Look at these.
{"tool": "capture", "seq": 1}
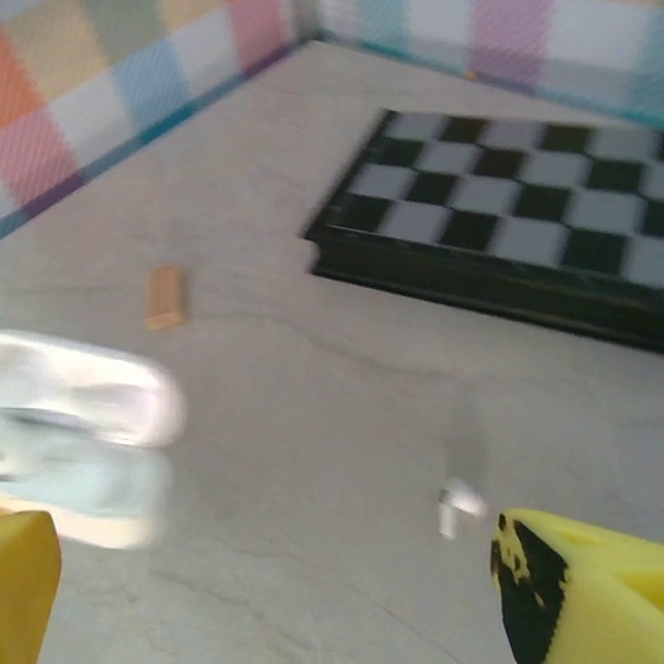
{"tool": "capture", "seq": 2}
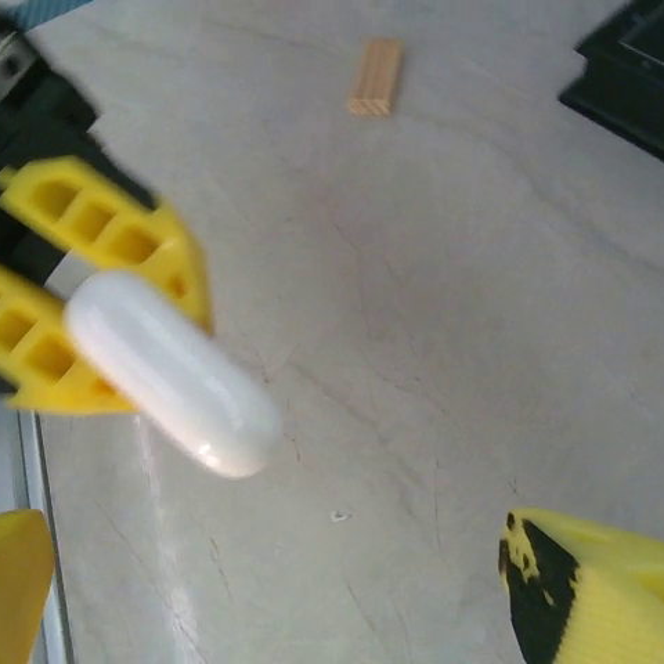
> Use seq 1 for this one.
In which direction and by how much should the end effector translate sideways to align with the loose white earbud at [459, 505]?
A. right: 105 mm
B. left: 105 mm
A
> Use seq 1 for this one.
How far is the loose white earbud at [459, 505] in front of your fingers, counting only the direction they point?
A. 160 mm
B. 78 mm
A
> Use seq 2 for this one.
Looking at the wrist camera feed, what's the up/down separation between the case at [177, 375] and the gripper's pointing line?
up: 14 mm
